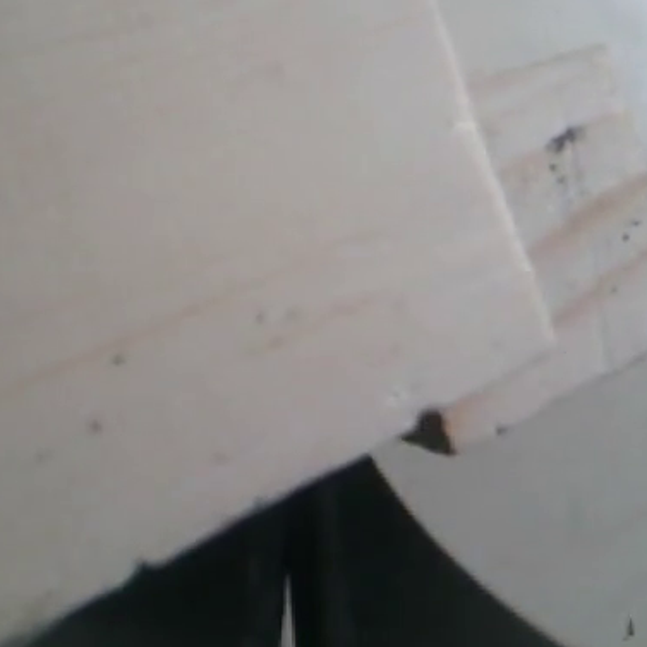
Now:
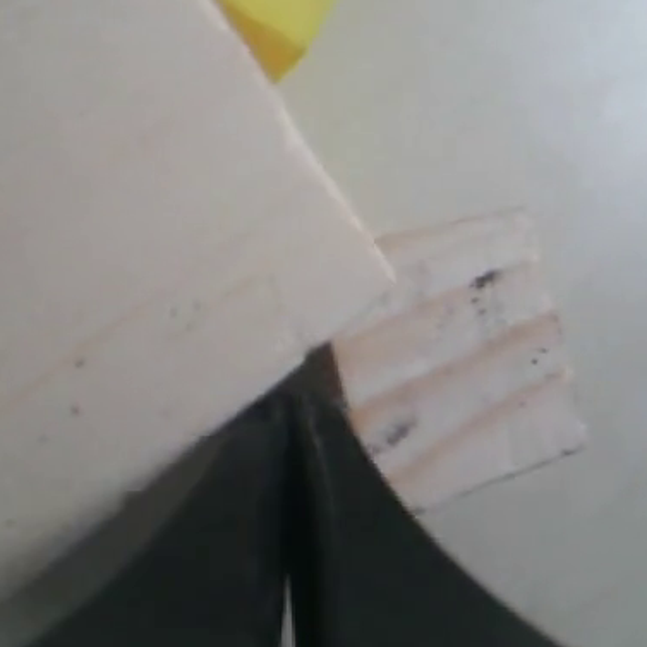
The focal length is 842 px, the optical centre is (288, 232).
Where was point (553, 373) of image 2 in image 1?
[646, 252]
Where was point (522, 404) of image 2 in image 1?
[611, 290]
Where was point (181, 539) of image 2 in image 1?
on the gripper
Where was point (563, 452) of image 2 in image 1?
out of view
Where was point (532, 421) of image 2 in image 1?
[623, 310]
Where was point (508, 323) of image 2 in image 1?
[594, 193]
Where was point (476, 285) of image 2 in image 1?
[553, 148]
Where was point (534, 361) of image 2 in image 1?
[624, 238]
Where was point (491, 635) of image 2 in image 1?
on the gripper
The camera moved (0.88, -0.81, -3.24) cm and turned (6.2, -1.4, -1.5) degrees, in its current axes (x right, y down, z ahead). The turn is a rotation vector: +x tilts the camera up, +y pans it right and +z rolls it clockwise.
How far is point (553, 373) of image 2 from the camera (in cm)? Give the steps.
Same point in image 1: (646, 252)
Lens distortion: small
Corrected for the turn = (646, 252) rotated by (-6.2, 1.4, 1.5) degrees = (672, 354)
Parallax in x = 672 − 553 = 119 px
Pixels from centre = 672 − 288 = 384 px
Depth = (focal length × move right − pixels from centre × move ahead) ÷ parallax = (842 × 0.88 − 384 × (-3.24)) ÷ 119 = (740.96 − (-1244.16)) ÷ 119 = 1985.12 ÷ 119 = 16.7 cm
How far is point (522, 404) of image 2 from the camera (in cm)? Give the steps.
Same point in image 1: (611, 290)
Lens distortion: small
Corrected for the turn = (611, 290) rotated by (-6.2, 1.4, 1.5) degrees = (637, 393)
Parallax in x = 637 − 522 = 115 px
Pixels from centre = 637 − 288 = 349 px
Depth = (focal length × move right − pixels from centre × move ahead) ÷ parallax = (842 × 0.88 − 349 × (-3.24)) ÷ 115 = (740.96 − (-1130.76)) ÷ 115 = 1871.72 ÷ 115 = 16.3 cm
